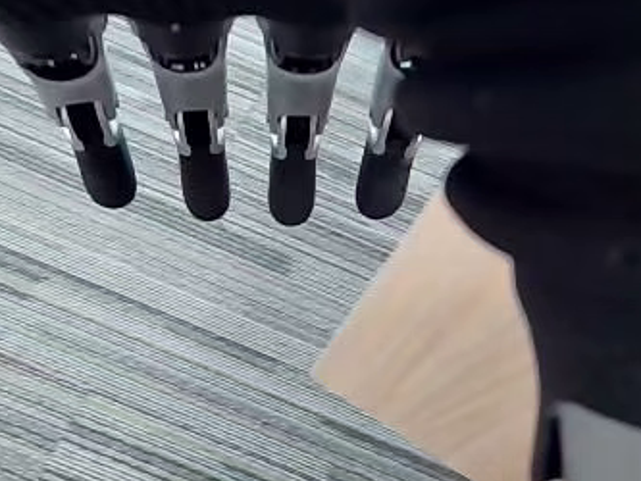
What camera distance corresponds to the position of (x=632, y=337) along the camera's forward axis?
4.8 cm

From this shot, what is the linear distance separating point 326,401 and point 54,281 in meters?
0.278

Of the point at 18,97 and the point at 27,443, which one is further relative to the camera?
the point at 18,97

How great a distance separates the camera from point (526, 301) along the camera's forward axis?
5.6 centimetres

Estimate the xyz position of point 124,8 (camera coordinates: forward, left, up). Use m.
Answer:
(0.075, 0.024, 0.028)

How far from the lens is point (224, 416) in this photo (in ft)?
1.634

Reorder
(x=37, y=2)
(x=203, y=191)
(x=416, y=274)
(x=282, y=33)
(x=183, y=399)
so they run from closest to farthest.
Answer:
(x=37, y=2) → (x=282, y=33) → (x=203, y=191) → (x=416, y=274) → (x=183, y=399)

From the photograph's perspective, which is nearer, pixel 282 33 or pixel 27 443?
pixel 282 33

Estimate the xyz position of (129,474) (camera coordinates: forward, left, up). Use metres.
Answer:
(0.443, 0.152, -0.188)

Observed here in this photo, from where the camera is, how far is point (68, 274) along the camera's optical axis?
0.540 m

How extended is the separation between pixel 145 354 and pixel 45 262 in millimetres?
135

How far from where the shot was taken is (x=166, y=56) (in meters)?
0.131

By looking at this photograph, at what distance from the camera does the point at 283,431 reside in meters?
0.505

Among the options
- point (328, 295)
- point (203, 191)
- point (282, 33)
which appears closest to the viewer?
point (282, 33)

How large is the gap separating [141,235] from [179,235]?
0.040 m

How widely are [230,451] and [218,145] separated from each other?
14.85 inches

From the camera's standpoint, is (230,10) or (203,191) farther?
(203,191)

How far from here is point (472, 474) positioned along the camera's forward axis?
0.466 metres

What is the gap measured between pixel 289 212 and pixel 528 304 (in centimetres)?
13.3

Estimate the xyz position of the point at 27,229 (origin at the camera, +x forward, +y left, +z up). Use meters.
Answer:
(0.558, 0.284, 0.010)

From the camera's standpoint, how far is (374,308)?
0.395m

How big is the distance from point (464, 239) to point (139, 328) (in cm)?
32.7

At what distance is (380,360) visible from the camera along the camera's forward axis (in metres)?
0.429
